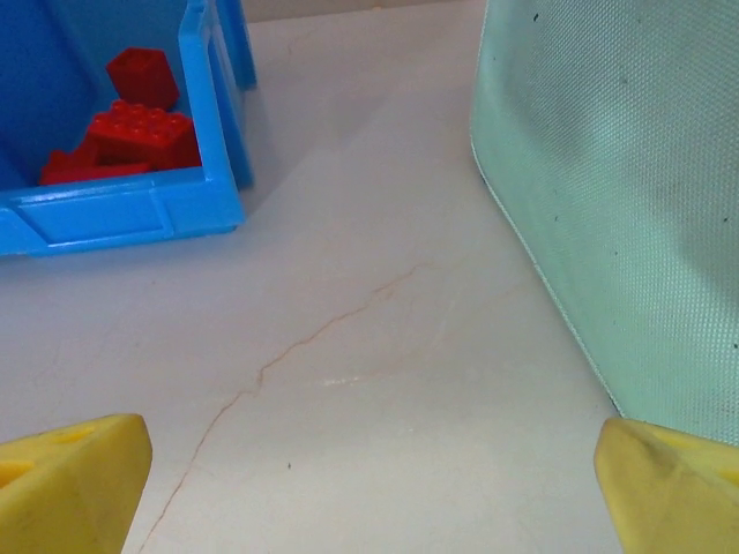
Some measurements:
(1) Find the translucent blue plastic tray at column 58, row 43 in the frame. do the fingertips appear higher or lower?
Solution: In the frame, the fingertips appear lower than the translucent blue plastic tray at column 58, row 43.
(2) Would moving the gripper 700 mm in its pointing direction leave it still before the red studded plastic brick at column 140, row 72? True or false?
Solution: false
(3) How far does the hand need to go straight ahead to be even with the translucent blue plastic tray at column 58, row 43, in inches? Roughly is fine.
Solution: Approximately 12 in.
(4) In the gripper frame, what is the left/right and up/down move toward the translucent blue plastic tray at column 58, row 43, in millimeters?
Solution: Move the gripper 241 mm left and 78 mm up.
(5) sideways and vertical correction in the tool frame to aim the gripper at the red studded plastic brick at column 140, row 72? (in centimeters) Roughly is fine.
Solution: To center the red studded plastic brick at column 140, row 72 on the tool axis, the gripper moves 17 cm left and 6 cm up.
